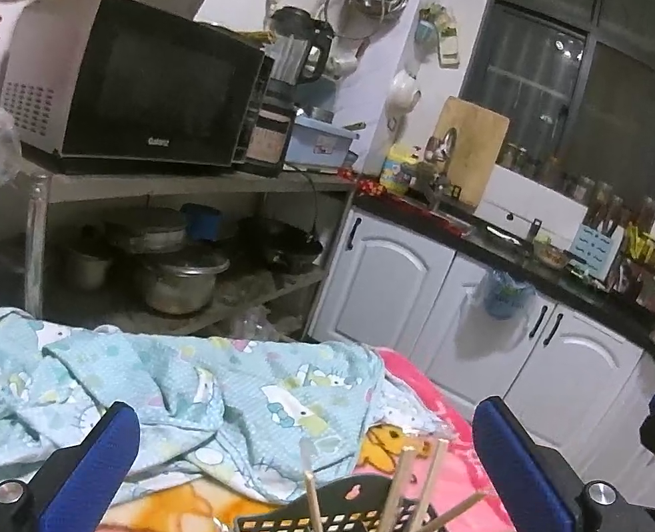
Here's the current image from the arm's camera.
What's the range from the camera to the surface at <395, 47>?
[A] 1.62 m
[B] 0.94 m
A
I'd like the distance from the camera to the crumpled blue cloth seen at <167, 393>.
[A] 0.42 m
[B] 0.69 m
A
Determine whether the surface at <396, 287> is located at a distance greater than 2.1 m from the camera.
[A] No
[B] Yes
A
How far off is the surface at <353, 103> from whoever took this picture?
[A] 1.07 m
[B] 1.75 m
B
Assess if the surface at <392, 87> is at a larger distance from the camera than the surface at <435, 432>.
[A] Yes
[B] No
A
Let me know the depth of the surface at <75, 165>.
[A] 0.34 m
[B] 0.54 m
B
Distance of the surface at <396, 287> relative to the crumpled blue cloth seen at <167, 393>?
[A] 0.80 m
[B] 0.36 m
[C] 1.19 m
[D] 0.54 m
C
